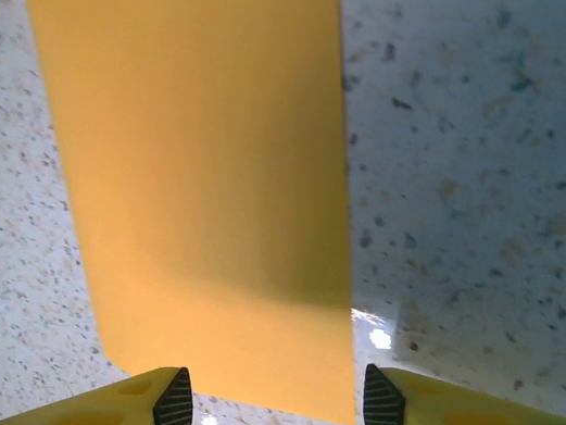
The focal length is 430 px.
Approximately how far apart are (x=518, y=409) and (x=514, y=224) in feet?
0.110

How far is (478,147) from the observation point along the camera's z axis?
0.269 feet

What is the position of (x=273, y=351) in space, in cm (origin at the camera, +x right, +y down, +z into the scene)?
(-0.3, 4.0, 12.0)

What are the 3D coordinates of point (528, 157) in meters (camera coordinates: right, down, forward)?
(0.045, -0.010, 0.078)

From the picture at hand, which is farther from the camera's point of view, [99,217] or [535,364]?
[99,217]

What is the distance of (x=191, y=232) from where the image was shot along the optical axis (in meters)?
0.122

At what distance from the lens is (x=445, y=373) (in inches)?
3.80

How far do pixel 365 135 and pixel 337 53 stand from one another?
0.018 m

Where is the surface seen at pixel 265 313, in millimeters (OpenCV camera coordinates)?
(-5, 28, 117)

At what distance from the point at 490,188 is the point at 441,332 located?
0.111 feet

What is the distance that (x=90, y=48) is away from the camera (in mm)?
123

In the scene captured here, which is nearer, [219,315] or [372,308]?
[372,308]

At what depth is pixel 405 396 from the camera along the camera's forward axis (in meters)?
0.072

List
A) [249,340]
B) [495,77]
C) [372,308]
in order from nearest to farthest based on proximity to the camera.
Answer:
[495,77], [372,308], [249,340]

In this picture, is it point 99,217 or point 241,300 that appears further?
point 99,217

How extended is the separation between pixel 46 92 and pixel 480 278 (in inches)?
5.43

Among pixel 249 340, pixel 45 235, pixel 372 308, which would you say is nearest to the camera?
pixel 372 308

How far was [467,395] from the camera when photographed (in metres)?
0.073

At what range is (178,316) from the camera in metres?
0.135

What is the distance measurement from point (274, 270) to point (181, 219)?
0.105ft

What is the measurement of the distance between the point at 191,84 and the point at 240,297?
0.193ft

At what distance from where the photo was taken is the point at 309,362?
0.114m

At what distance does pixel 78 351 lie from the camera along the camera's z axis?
0.170 metres
